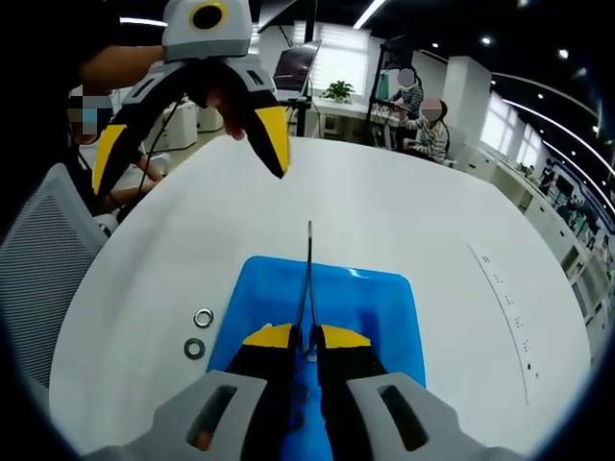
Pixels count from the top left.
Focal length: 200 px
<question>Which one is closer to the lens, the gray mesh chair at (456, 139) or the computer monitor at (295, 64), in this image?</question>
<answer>It's the computer monitor.</answer>
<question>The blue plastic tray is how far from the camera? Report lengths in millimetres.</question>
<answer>About 155 mm from the camera.</answer>
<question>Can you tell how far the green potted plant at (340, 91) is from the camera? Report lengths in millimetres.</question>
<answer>Around 2373 mm.</answer>
